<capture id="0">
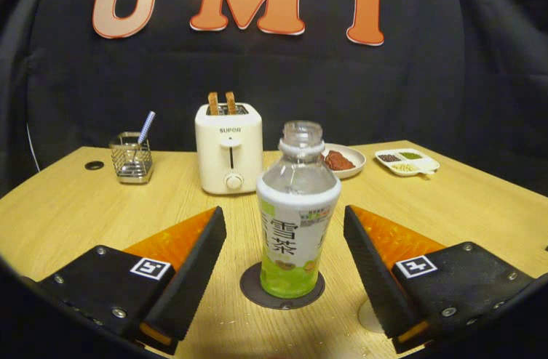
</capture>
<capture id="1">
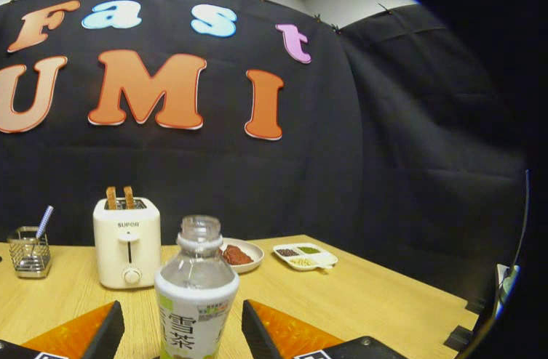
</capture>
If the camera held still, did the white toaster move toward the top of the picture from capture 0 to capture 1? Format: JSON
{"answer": "no"}

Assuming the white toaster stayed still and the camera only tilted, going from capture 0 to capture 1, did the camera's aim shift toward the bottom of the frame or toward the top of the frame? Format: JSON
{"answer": "toward the top of the frame"}

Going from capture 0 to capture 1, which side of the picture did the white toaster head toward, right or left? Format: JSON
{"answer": "left"}

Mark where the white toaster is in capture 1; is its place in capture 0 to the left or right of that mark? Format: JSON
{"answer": "right"}

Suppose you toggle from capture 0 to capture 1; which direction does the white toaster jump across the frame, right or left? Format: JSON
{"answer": "left"}

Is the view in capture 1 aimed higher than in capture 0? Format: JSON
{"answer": "yes"}

